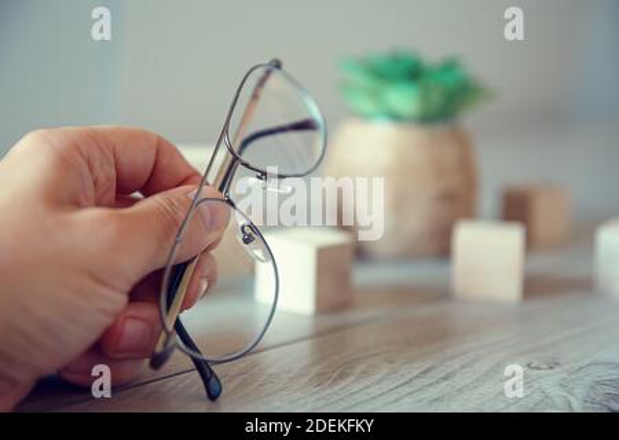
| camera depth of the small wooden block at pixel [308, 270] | 22 inches |
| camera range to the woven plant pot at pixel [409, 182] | 26 inches |
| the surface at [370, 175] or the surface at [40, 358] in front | The surface at [40, 358] |
